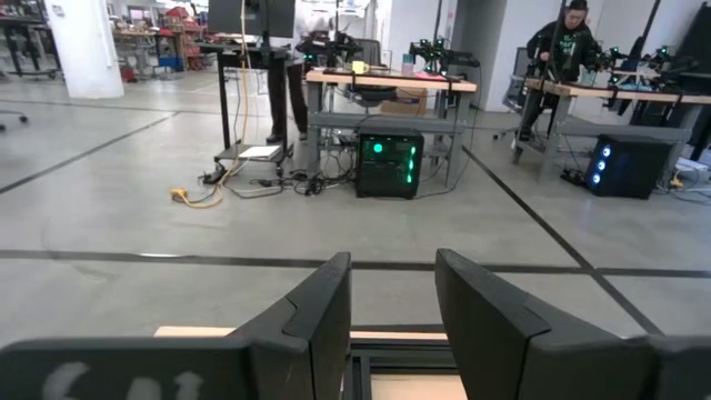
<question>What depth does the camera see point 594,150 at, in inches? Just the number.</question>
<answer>120</answer>
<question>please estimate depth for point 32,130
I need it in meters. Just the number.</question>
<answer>3.49</answer>
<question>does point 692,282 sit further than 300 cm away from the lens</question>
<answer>no</answer>
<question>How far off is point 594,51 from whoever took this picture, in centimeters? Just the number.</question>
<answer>299</answer>
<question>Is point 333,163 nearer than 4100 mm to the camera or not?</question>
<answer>yes</answer>
